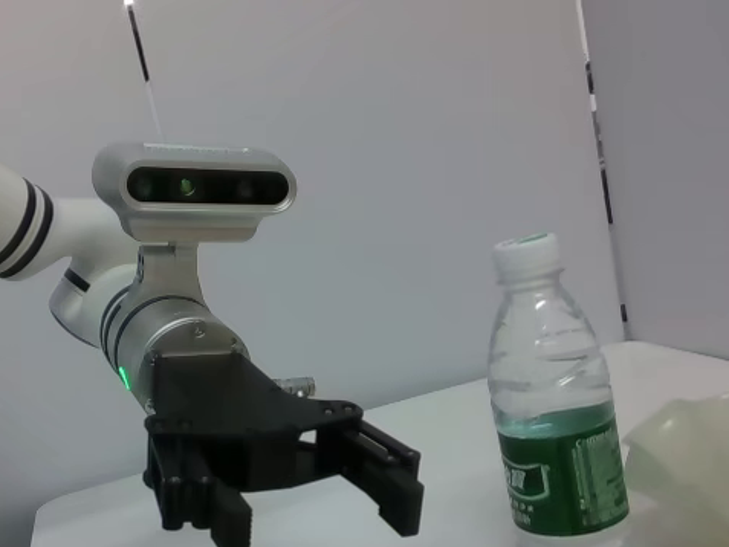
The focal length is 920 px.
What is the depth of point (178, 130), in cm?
83.3
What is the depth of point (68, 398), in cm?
85.6
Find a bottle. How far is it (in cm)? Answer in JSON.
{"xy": [549, 373], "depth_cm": 46.2}
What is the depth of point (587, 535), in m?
0.472
